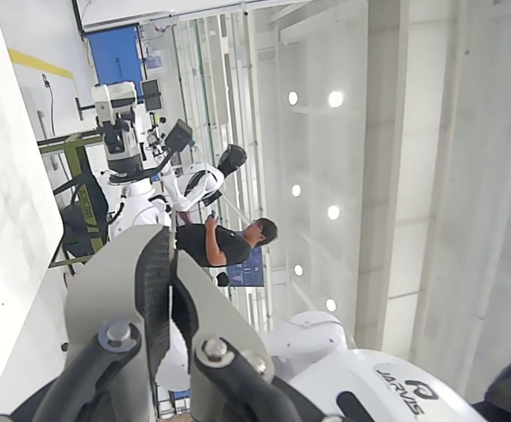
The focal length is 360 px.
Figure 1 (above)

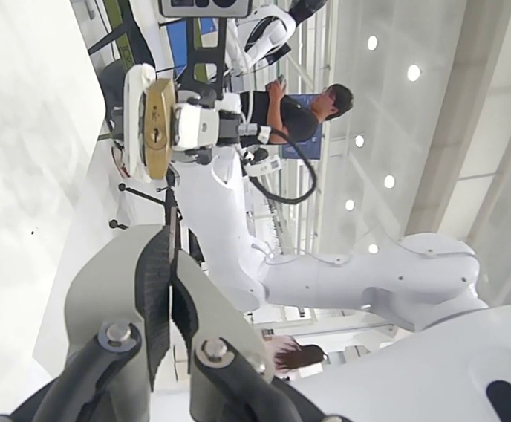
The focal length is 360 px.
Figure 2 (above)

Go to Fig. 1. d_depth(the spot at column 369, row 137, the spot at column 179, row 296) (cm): 434
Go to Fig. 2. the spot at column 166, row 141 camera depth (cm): 18
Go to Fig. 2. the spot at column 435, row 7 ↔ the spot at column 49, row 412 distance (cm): 499
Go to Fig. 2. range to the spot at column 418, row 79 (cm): 458
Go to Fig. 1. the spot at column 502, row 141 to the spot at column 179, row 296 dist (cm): 365
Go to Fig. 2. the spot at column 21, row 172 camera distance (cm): 31
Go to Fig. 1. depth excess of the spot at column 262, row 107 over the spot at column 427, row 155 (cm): 205
